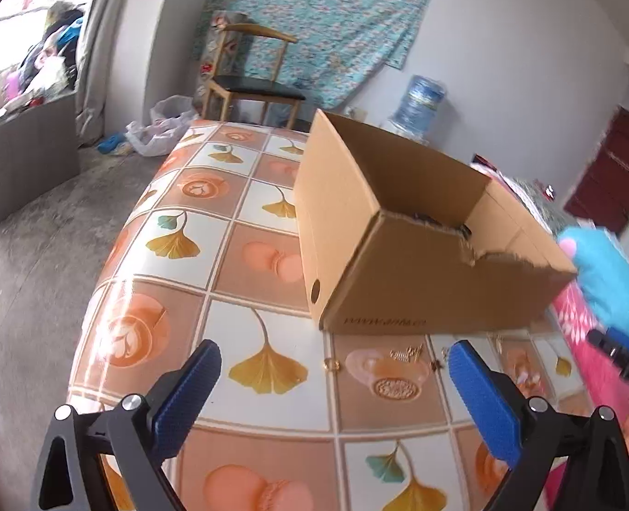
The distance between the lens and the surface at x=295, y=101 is 46.0 inches.
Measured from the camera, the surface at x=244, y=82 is 43.7 inches away.
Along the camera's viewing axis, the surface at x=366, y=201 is 6.0 inches out.
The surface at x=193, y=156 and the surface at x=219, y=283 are 9.6 inches apart.
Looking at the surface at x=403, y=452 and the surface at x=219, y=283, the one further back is the surface at x=219, y=283.
